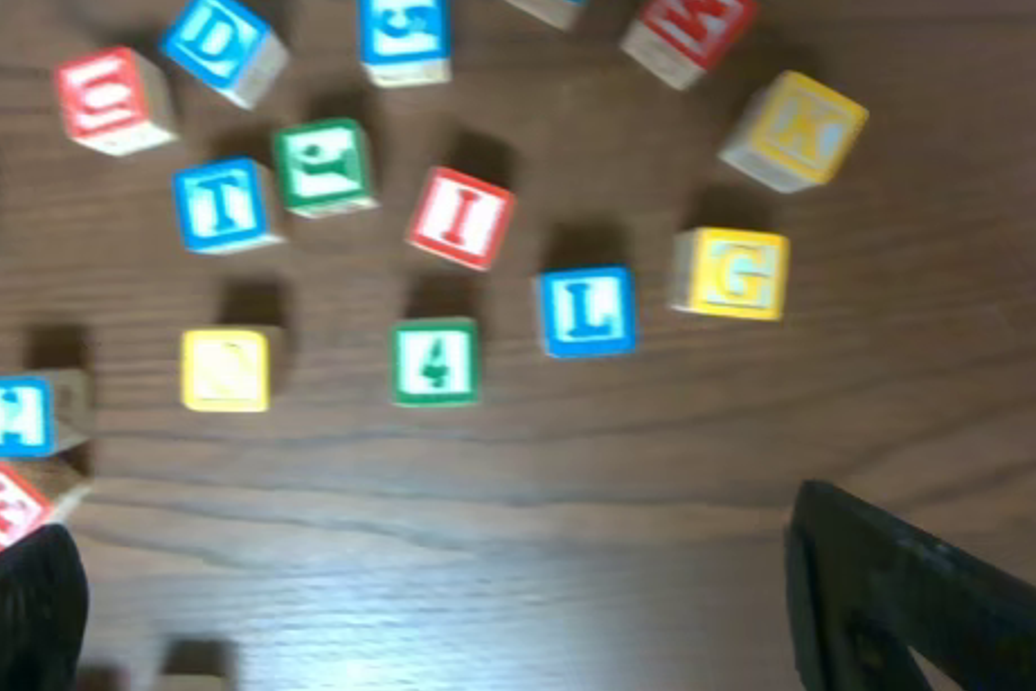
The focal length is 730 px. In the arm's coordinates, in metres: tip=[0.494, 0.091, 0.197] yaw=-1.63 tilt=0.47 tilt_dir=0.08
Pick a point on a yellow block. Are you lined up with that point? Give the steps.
Yellow block: at (226, 352)
Spot straight below the gripper: (448, 411)
Error right in the image: about -0.083 m
Error up in the image: about 0.021 m
Image right, in the arm's axes = (cos(yaw), sin(yaw)) = (cos(-1.63), sin(-1.63)) = (-0.059, -0.998)
Image up, in the arm's axes = (-sin(yaw), cos(yaw)) = (0.998, -0.059)
Move = error right * image right + error up * image up = -0.083 * (-0.059, -0.998) + 0.021 * (0.998, -0.059) = (0.026, 0.082) m
Goal = tip + move = (0.494, 0.091) + (0.026, 0.082) = (0.520, 0.173) m
Distance to move = sqrt(0.026^2 + 0.082^2) = 0.086 m
Lined up (within 0.02 m)? 0.086 >= 0.02, so no
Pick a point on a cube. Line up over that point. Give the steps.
Cube: at (226, 46)
Spot straight below the gripper: (448, 411)
Error right in the image: about -0.083 m
Error up in the image: about 0.135 m
Image right, in the arm's axes = (cos(yaw), sin(yaw)) = (cos(-1.63), sin(-1.63)) = (-0.059, -0.998)
Image up, in the arm's axes = (-sin(yaw), cos(yaw)) = (0.998, -0.059)
Move = error right * image right + error up * image up = -0.083 * (-0.059, -0.998) + 0.135 * (0.998, -0.059) = (0.140, 0.075) m
Goal = tip + move = (0.494, 0.091) + (0.140, 0.075) = (0.634, 0.166) m
Distance to move = sqrt(0.140^2 + 0.075^2) = 0.159 m
Lined up to begin with (within 0.02 m)? 0.159 >= 0.02, so no
